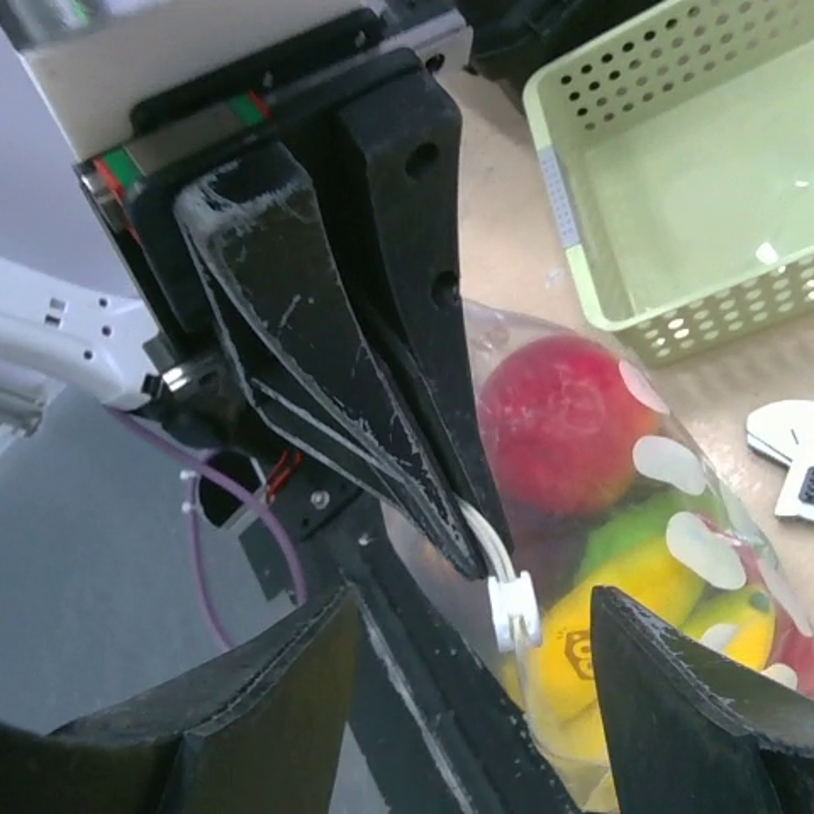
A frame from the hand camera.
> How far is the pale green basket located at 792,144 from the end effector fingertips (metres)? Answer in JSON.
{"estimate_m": 0.449}
